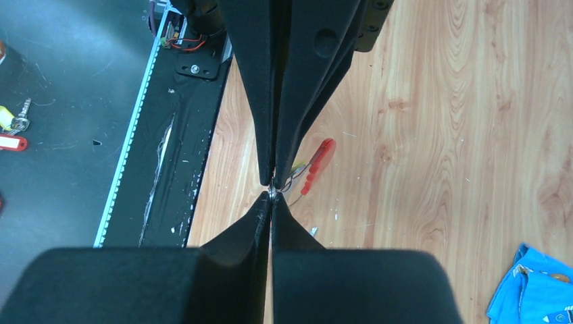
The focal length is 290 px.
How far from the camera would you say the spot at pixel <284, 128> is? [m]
The spot at pixel <284, 128> sits about 0.121 m away.
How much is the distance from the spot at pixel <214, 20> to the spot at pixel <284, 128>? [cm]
Around 39.5 cm, point to point.
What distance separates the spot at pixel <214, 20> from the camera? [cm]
Maybe 44.4 cm.
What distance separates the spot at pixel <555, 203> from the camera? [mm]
The camera is 454 mm from the spot at pixel <555, 203>.
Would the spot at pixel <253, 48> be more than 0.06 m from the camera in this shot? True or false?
True.
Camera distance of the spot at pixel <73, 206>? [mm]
432 mm from the camera.
